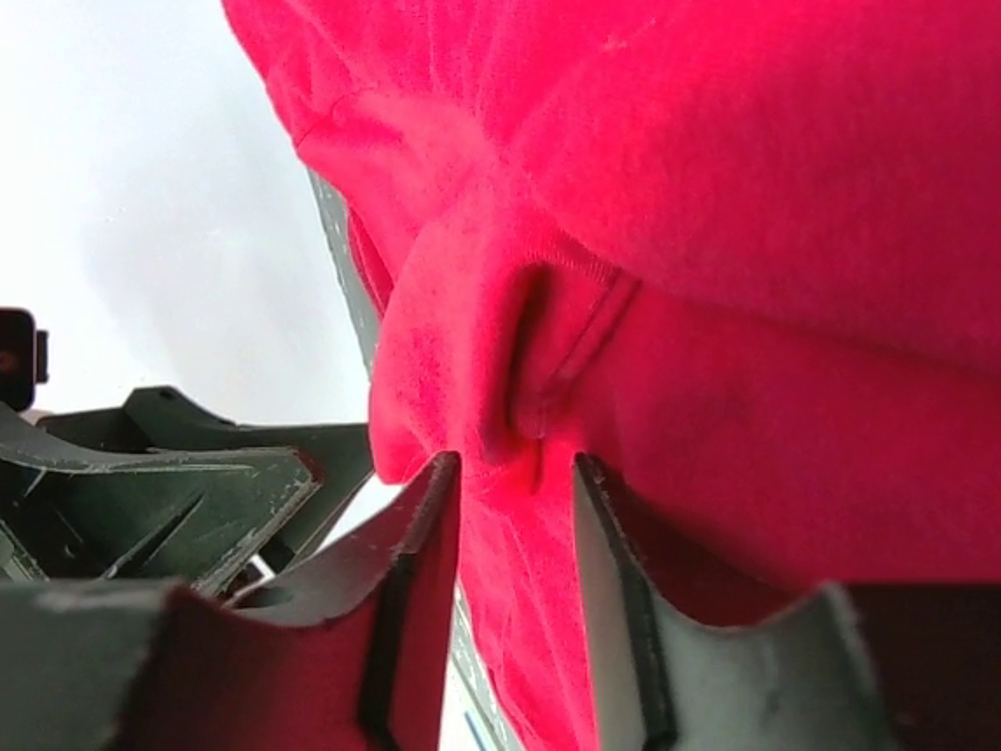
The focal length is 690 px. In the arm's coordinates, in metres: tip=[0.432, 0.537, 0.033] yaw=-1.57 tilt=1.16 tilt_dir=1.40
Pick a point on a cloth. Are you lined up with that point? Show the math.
Cloth: pixel (713, 224)
Spot straight below the gripper: (516, 470)
Gap right in the picture ≈ 0.043 m
Gap up in the picture ≈ 0.079 m
Picture right, in the arm's axes = (cos(yaw), sin(yaw)) = (cos(-1.57), sin(-1.57)) = (0.001, -1.000)
Picture up, in the arm's axes = (-sin(yaw), cos(yaw)) = (1.000, 0.001)
Move = gap right * picture right + gap up * picture up = 0.043 * (0.001, -1.000) + 0.079 * (1.000, 0.001) = (0.079, -0.043) m
Target = tip + move = (0.432, 0.537) + (0.079, -0.043) = (0.511, 0.494) m
Distance to move = sqrt(0.079^2 + (-0.043)^2) = 0.090 m
Lined up (within 0.02 m)? 0.090 >= 0.02, so no
